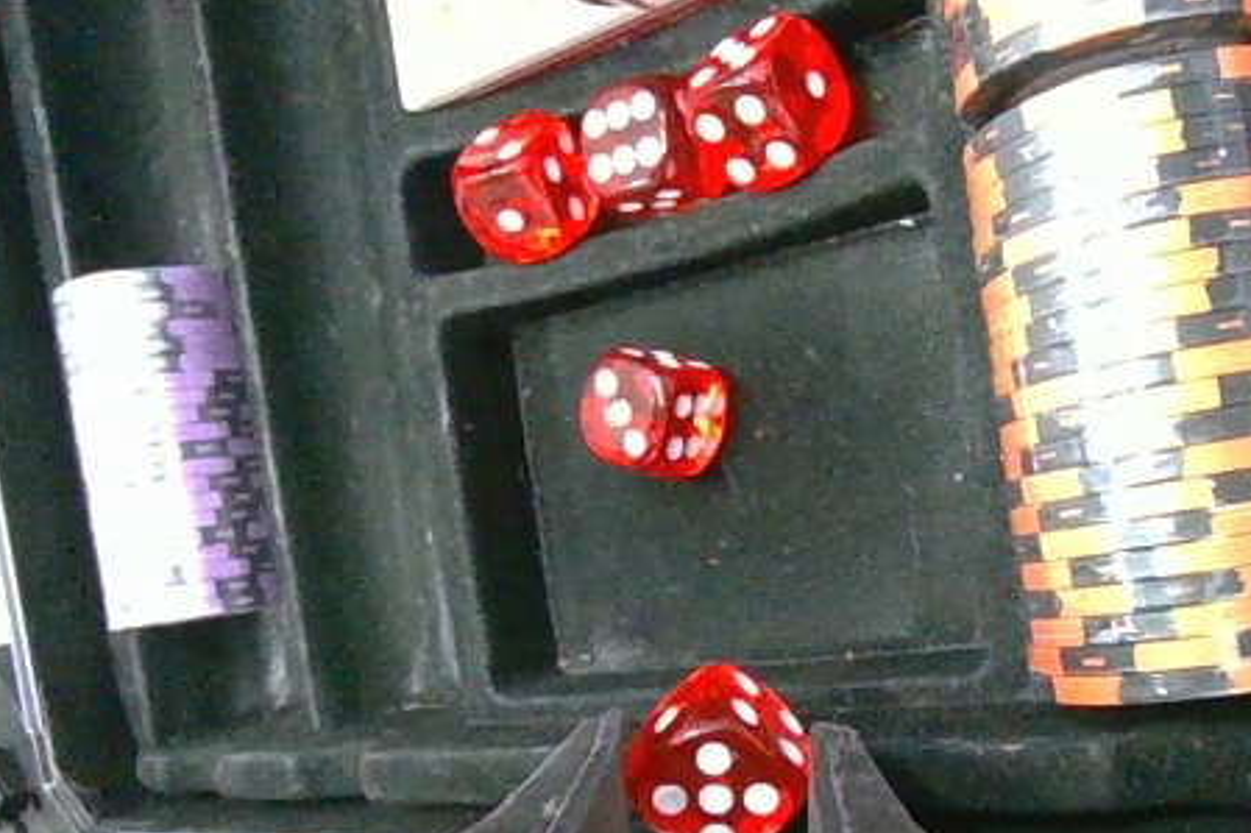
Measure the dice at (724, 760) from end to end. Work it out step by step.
Real size ≈ 2.2 cm
Edge pixels: (655, 830), (783, 702)
Size in the image = √((783 − 655)² + (830 − 702)²) = 181 px
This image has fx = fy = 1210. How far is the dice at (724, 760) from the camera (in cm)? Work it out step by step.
Depth = focal length × real size ÷ size in the image = 1210 × 2.2 ÷ 181 = 14.7 cm
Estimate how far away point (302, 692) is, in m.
0.258
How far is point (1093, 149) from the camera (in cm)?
12.5
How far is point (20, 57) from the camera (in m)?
0.249
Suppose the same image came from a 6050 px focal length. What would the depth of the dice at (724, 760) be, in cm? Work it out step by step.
Depth = focal length × real size ÷ size in the image = 6050 × 2.2 ÷ 181 = 73.5 cm
